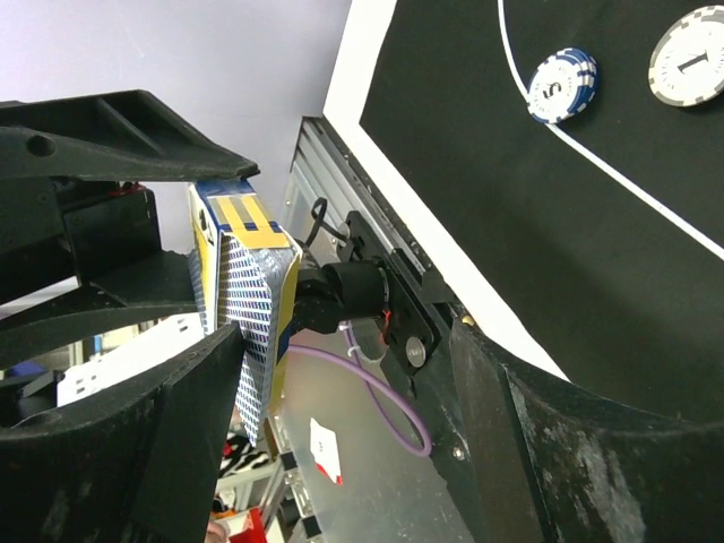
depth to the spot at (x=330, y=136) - 57.9cm
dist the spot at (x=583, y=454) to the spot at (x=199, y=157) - 18.3cm
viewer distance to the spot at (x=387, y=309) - 47.5cm
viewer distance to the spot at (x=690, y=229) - 23.1cm
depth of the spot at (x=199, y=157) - 19.3cm
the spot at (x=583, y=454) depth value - 6.1cm
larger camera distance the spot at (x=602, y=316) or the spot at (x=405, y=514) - The spot at (x=405, y=514)
